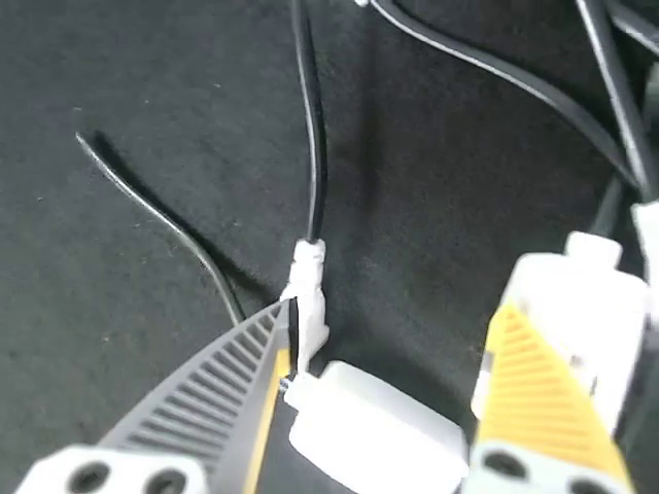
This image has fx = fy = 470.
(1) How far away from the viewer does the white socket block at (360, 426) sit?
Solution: 0.143 metres from the camera.
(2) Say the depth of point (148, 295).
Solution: Its depth is about 0.188 metres.
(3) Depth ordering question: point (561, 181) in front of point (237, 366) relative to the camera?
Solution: nope
